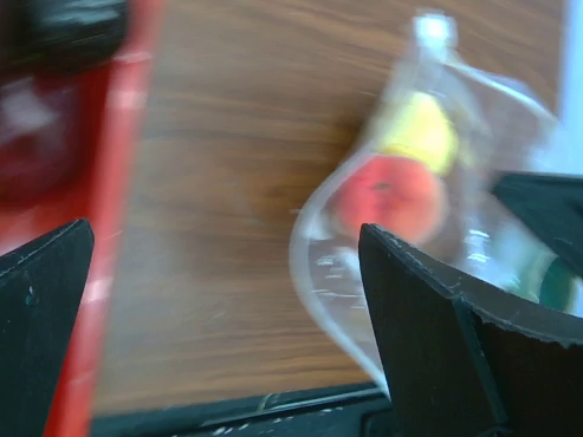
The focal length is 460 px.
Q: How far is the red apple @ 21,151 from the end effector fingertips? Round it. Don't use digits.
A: Thirteen centimetres
